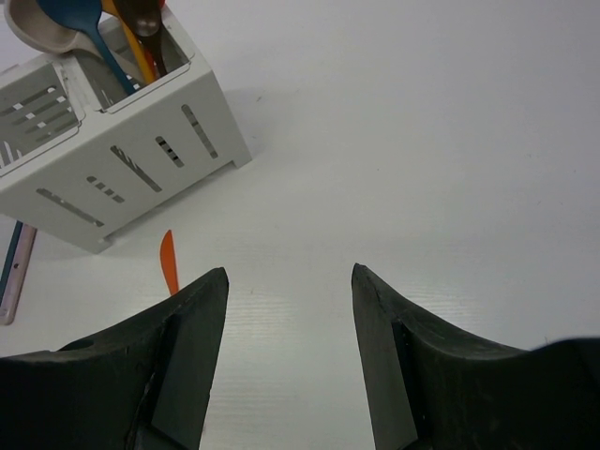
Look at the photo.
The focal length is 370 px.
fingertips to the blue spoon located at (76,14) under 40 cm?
yes

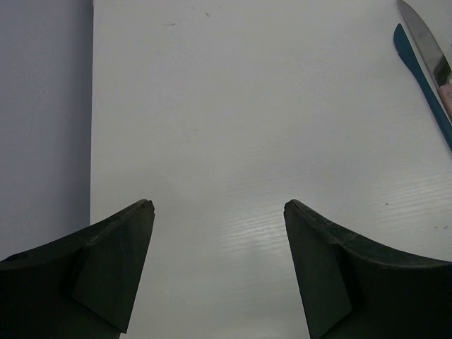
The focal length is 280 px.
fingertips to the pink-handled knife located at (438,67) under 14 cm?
no

